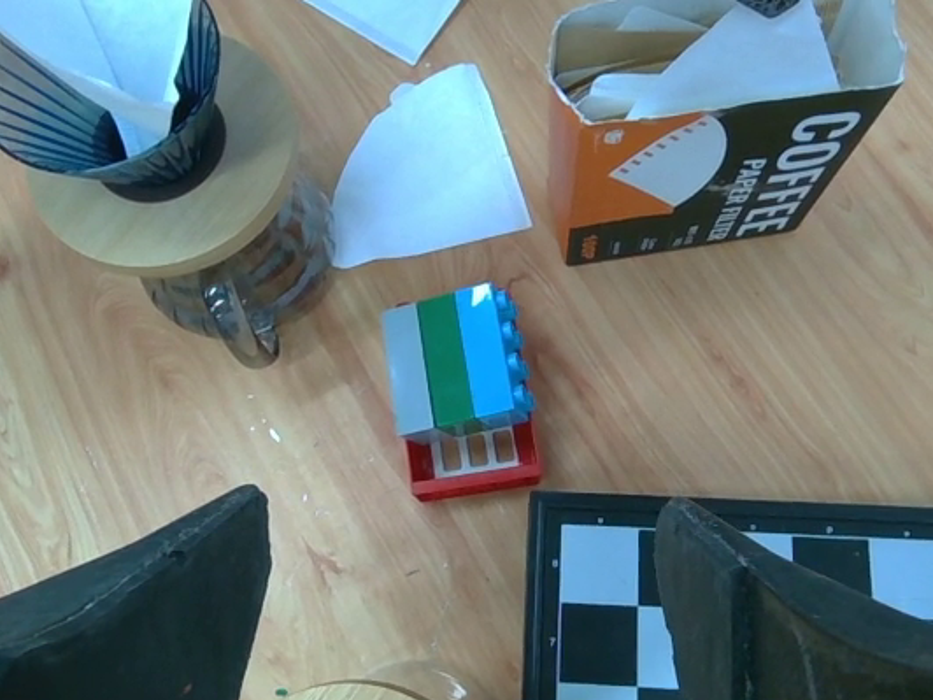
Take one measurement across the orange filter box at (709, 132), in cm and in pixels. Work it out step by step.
Real span ≈ 13.8 cm
Edges: (551, 132), (865, 132)
Span in pixels = 865 − 551 = 314 px
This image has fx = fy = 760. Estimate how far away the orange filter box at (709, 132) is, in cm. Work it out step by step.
Distance = focal length × real span / span in pixels = 760 × 13.8 / 314 = 33.4 cm
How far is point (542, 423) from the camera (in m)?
0.41
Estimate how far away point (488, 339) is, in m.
0.35
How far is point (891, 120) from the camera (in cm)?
43.9
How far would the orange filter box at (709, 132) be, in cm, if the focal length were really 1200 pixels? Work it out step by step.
Distance = focal length × real span / span in pixels = 1200 × 13.8 / 314 = 52.7 cm
